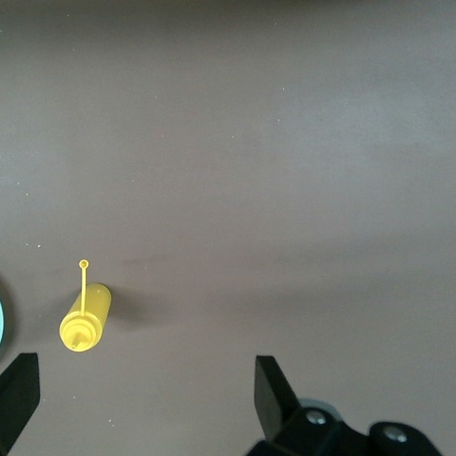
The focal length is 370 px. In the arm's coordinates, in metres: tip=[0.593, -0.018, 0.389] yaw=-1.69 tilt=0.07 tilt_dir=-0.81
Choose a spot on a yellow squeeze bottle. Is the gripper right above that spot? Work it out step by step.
Yellow squeeze bottle: at (81, 330)
Where the gripper would land: (154, 252)
Gap right in the picture ≈ -0.082 m
Gap up in the picture ≈ -0.065 m
Picture right, in the arm's axes = (cos(yaw), sin(yaw)) = (cos(-1.69), sin(-1.69)) = (-0.119, -0.993)
Picture up, in the arm's axes = (-sin(yaw), cos(yaw)) = (0.993, -0.119)
Move = gap right × picture right + gap up × picture up = -0.082 × (-0.119, -0.993) + (-0.065) × (0.993, -0.119) = (-0.055, 0.089) m
Target = tip + move = (0.593, -0.018) + (-0.055, 0.089) = (0.538, 0.071) m
Distance to move = √((-0.055)² + 0.089²) = 0.105 m
Lined up (within 0.02 m)? 0.105 ≥ 0.02, so no
